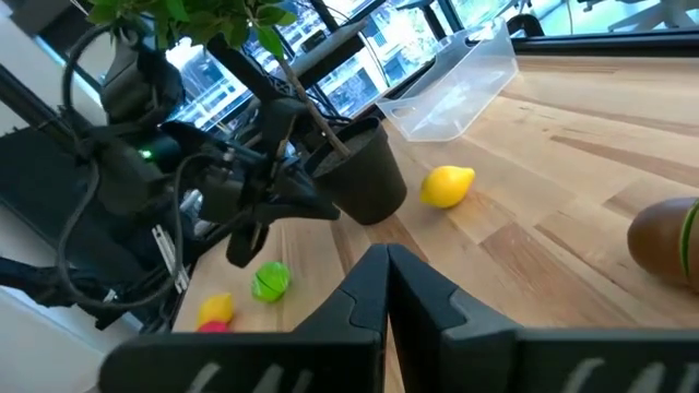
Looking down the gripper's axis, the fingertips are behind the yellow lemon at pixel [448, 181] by twenty-seven centimetres.
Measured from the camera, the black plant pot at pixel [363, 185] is forty-one centimetres away.
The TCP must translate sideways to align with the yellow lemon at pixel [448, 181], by nine centimetres to the right.
